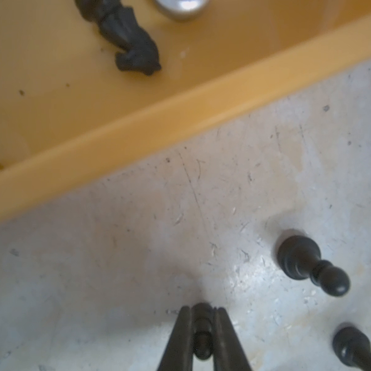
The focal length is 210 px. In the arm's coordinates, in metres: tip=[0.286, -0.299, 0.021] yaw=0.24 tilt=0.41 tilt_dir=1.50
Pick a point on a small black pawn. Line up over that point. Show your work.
Small black pawn: at (203, 325)
Where the gripper would land: (195, 311)
Offset right in the picture ≈ 0.002 m
Offset up in the picture ≈ -0.004 m
Picture right, in the arm's axes = (cos(yaw), sin(yaw)) = (cos(0.24), sin(0.24)) = (0.971, 0.238)
Picture up, in the arm's axes = (-sin(yaw), cos(yaw)) = (-0.238, 0.971)
Move = offset right × picture right + offset up × picture up = 0.002 × (0.971, 0.238) + (-0.004) × (-0.238, 0.971) = (0.003, -0.003) m
New position = tip + move = (0.286, -0.299) + (0.003, -0.003) = (0.289, -0.302) m
Distance to move = √(0.003² + (-0.003)²) = 0.004 m
Already lined up (within 0.02 m)? 0.004 < 0.02, so yes
